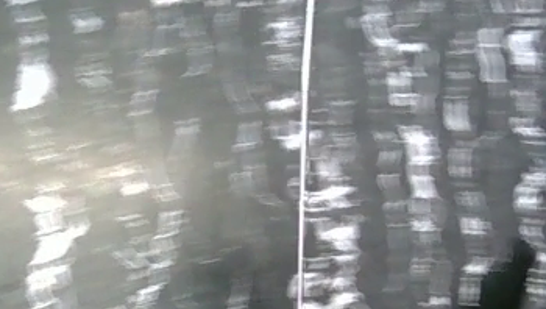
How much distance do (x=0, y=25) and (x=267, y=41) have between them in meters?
0.186

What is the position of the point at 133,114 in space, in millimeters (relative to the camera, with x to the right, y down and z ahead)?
(-89, -24, 445)

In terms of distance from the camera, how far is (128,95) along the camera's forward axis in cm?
44.6

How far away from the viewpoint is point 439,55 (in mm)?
618

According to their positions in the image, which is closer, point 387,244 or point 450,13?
point 387,244

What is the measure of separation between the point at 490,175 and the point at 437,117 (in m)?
0.087

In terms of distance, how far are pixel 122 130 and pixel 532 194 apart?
0.435 meters

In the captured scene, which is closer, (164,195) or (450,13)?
(164,195)

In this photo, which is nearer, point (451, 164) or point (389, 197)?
point (389, 197)

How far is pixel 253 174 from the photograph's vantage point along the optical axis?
19.33 inches

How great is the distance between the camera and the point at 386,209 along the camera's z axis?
0.559m

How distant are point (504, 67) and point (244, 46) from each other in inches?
11.87

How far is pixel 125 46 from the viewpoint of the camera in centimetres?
45.0

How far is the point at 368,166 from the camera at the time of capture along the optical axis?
554 millimetres

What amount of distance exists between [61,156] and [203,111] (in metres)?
0.104

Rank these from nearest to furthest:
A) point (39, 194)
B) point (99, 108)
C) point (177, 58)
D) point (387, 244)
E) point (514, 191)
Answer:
point (39, 194)
point (99, 108)
point (177, 58)
point (387, 244)
point (514, 191)

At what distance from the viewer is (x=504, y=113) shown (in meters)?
0.663

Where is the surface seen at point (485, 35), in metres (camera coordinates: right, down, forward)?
(0.206, -0.114, 0.661)

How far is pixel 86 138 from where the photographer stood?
42.6 cm

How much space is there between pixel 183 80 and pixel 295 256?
151 millimetres

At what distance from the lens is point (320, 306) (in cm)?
50.8

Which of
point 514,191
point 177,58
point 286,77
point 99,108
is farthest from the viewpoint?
point 514,191

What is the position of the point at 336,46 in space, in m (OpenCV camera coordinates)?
(0.051, -0.085, 0.551)
